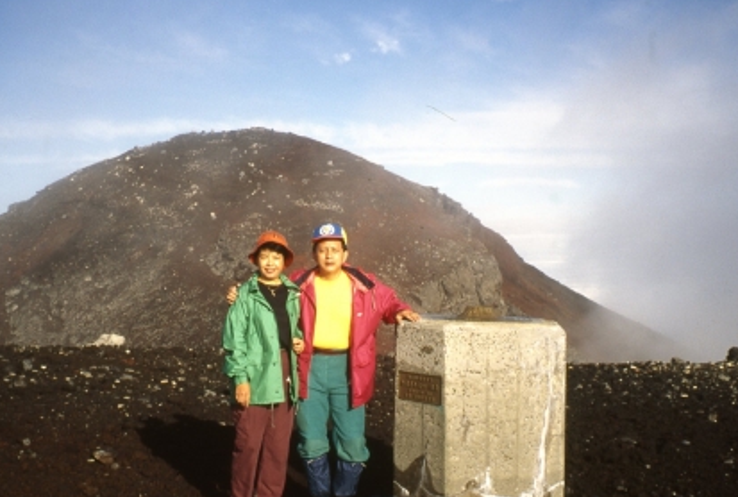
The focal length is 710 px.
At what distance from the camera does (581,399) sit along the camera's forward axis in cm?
909

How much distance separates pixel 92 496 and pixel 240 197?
20641 millimetres

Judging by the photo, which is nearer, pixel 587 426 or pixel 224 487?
pixel 224 487

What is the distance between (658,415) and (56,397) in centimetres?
675

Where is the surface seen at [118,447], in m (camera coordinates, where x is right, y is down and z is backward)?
(-2.36, 1.88, -6.46)

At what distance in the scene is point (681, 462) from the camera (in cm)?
651

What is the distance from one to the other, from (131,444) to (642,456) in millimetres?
4816

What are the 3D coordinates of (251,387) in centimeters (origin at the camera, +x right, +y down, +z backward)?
(-84, 99, -497)

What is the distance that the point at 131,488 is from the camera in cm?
572

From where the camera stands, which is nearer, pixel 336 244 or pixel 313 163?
pixel 336 244

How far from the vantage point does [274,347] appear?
16.3 feet

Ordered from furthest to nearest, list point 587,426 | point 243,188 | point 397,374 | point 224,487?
point 243,188, point 587,426, point 224,487, point 397,374

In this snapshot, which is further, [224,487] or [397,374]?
[224,487]

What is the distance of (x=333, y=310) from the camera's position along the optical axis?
5.12m

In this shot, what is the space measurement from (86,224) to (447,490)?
23.4 metres

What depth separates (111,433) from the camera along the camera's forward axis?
6.79m

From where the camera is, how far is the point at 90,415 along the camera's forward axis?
23.7ft

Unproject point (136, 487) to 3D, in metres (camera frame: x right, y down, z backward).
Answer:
(-1.96, 2.01, -5.77)

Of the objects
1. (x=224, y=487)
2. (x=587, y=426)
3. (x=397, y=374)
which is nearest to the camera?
(x=397, y=374)

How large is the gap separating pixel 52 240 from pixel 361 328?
75.1 ft

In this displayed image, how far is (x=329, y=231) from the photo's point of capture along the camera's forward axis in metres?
5.01

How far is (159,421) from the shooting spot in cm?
747

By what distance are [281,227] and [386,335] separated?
17.3 feet
